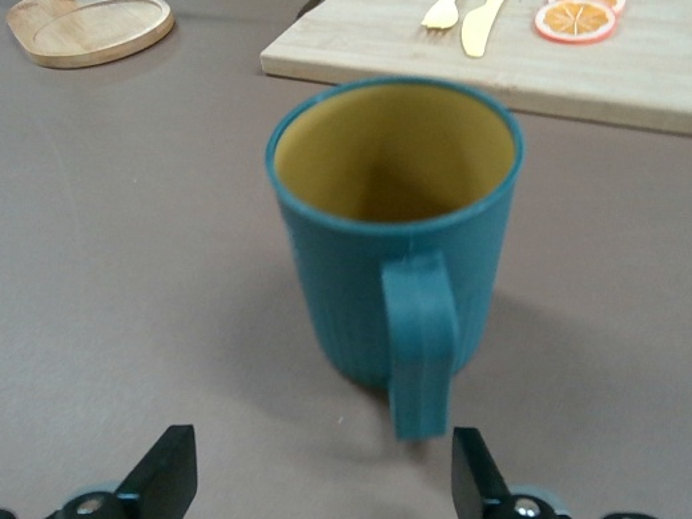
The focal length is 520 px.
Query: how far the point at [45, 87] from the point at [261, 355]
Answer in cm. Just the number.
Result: 35
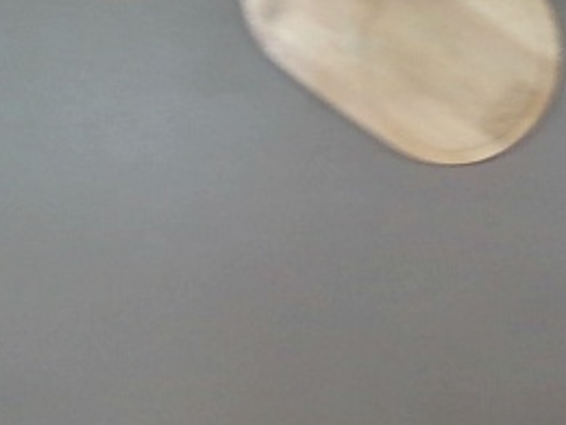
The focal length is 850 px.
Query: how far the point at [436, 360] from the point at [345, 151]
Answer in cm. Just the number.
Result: 16
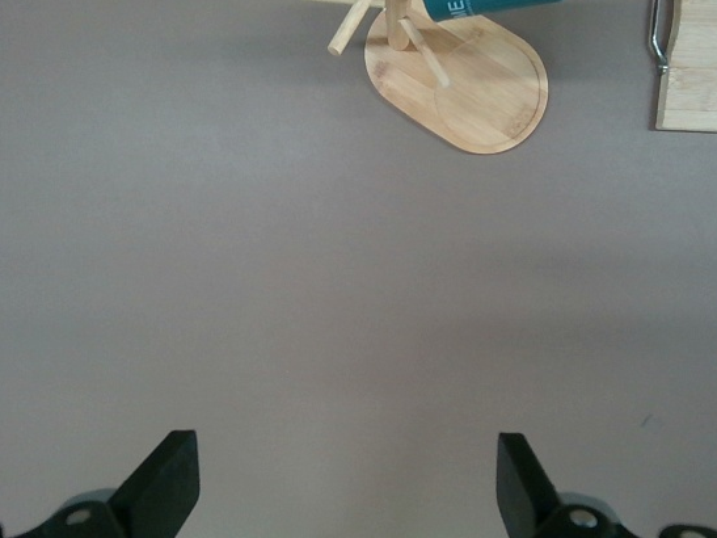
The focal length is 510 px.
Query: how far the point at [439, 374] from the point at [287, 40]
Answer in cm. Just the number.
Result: 44
